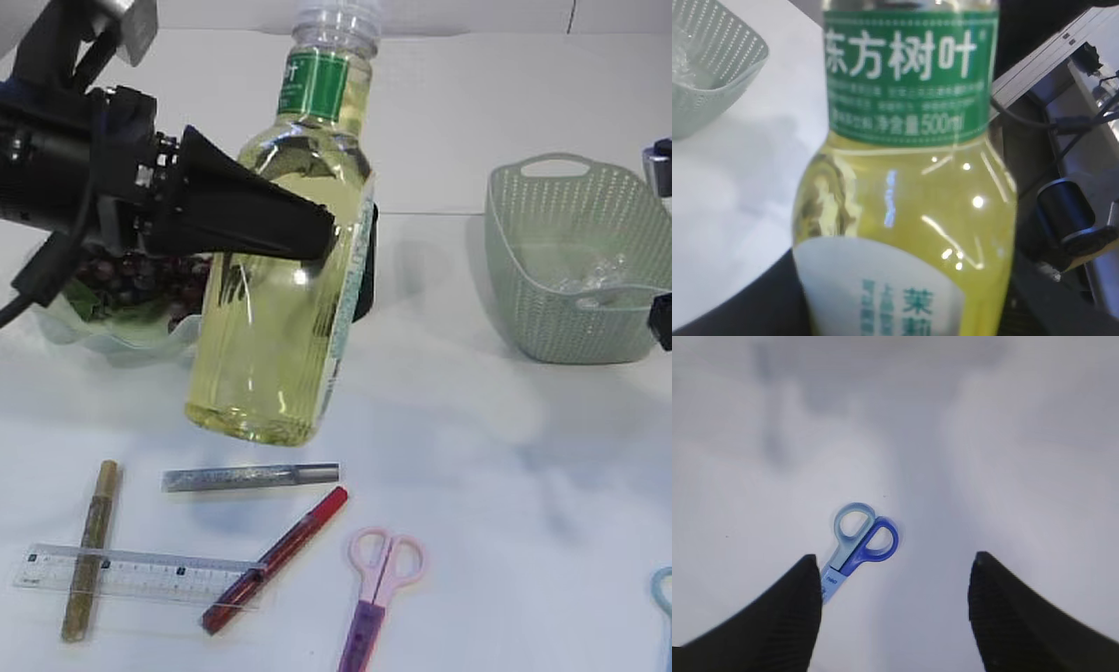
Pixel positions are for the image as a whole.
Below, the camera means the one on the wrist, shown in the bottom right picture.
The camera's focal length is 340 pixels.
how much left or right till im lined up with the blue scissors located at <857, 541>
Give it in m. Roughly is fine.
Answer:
About 0.03 metres left, I think.
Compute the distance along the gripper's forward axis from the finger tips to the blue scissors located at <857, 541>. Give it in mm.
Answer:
Approx. 128 millimetres.
